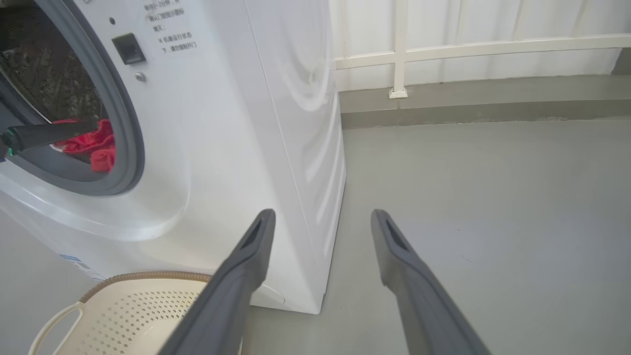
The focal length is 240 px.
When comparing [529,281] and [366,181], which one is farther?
[366,181]

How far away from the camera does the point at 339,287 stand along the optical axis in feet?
1.456

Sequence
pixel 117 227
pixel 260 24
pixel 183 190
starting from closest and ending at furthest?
pixel 260 24 → pixel 183 190 → pixel 117 227

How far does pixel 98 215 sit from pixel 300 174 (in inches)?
13.16

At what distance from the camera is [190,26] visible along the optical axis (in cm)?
14.7

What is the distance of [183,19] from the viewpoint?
145mm

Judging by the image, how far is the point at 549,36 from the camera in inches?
28.29

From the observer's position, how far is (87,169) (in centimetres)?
34.1

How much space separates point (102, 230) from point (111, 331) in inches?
7.39

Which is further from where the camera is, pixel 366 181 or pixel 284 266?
pixel 366 181

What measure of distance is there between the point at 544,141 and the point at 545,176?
180 millimetres

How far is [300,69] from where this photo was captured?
284 millimetres

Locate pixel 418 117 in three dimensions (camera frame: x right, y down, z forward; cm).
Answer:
(35.5, -21.0, 81.9)

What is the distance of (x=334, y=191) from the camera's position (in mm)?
485

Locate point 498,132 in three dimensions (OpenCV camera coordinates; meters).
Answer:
(0.582, -0.147, 0.748)

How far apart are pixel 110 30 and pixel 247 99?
12.0 cm

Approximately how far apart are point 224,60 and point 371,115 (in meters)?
0.739

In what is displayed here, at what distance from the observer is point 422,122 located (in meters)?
0.829

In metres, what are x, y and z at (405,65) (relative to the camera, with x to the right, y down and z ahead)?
(0.334, -0.420, 0.881)

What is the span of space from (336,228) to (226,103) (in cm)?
40.2

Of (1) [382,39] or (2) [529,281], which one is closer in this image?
(2) [529,281]

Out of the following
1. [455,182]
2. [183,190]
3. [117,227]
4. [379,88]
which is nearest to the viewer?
[183,190]

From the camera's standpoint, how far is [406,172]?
2.191 ft
